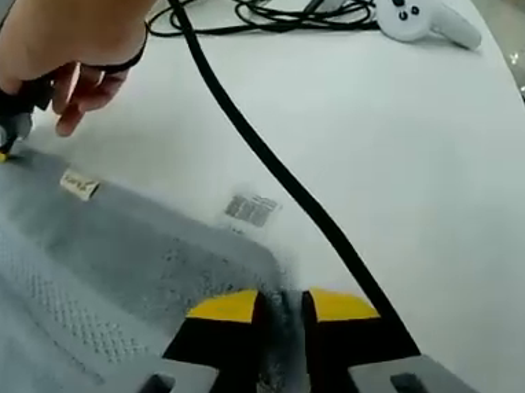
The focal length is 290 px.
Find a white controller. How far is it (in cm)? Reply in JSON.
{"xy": [429, 17], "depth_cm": 26.6}
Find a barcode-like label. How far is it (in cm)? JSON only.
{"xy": [252, 210], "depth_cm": 15.5}
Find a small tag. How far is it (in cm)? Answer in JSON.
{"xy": [79, 184], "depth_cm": 15.7}
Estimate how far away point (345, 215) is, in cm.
15.3
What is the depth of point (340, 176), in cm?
17.1
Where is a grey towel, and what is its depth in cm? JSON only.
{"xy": [72, 304], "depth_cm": 9.9}
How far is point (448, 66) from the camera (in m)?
0.26
